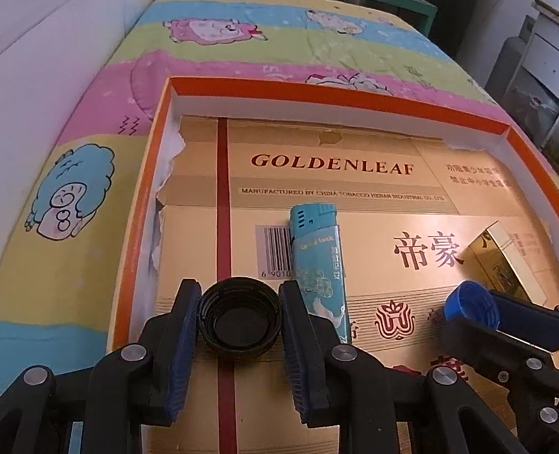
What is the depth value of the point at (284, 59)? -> About 30.3 centimeters.
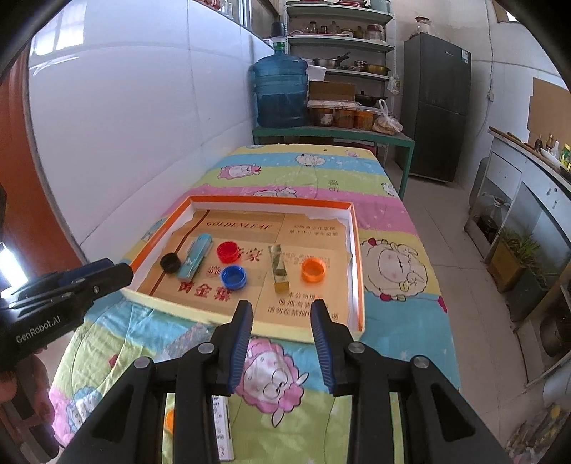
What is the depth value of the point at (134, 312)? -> About 23.3 centimeters.
